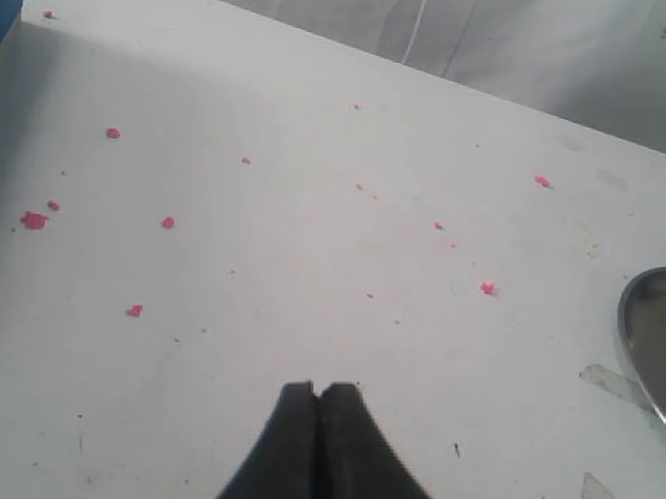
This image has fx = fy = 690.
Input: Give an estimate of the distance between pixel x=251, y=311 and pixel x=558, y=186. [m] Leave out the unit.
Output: 0.343
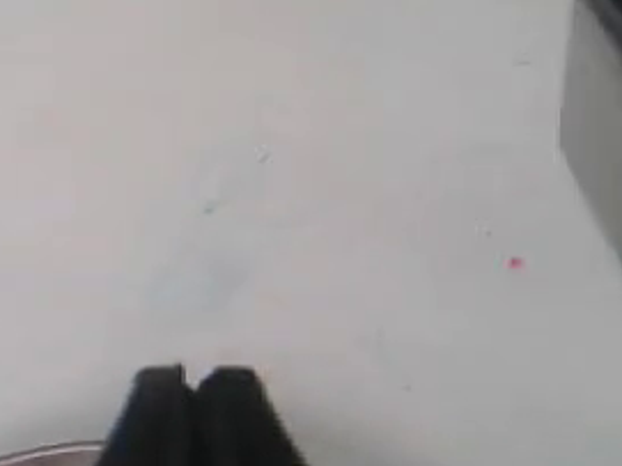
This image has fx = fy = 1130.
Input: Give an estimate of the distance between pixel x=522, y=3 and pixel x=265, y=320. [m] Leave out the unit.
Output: 0.241
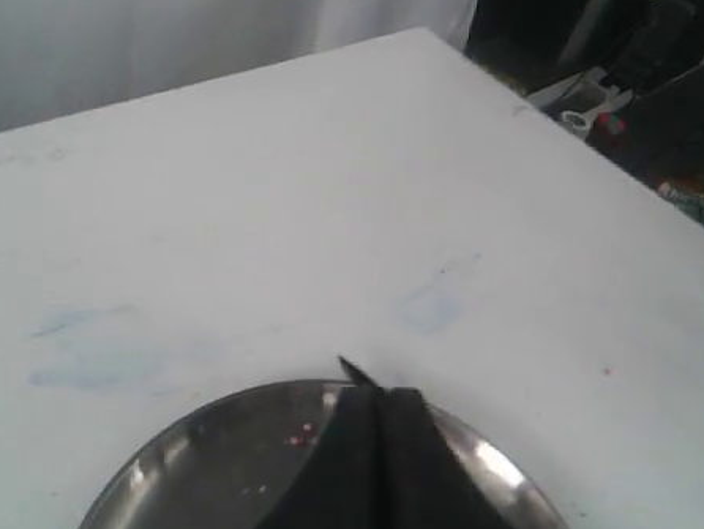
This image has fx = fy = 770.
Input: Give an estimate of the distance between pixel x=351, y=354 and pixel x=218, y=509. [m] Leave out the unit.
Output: 0.131
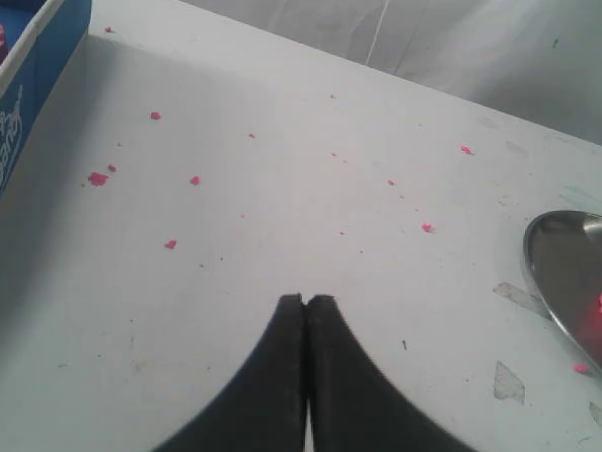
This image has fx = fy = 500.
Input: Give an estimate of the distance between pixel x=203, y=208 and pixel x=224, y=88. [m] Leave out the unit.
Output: 0.196
